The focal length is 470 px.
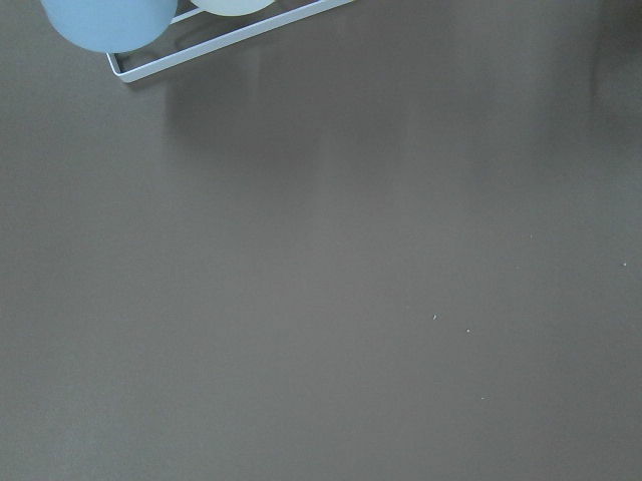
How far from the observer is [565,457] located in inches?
13.76

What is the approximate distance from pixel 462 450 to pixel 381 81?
285 mm

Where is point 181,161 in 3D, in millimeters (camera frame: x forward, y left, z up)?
(354, 106, 62)

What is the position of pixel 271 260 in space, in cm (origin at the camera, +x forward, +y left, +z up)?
(35.2, 3.8, -1.3)

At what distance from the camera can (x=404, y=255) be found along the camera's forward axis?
0.35 meters

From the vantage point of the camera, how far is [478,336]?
35.2 cm

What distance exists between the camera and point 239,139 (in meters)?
0.35

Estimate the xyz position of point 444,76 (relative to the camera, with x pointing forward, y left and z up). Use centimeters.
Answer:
(35.6, -9.4, 12.7)

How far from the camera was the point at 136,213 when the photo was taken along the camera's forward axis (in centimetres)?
35.2

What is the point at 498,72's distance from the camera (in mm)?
357

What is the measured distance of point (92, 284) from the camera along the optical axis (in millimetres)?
351

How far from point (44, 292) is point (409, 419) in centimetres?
29.0

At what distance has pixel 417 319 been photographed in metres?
0.35

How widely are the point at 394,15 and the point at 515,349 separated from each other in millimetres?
270

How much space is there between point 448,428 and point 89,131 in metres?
0.35

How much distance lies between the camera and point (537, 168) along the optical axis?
1.165 ft

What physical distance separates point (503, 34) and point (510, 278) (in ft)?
0.61

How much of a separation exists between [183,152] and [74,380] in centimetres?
18.9
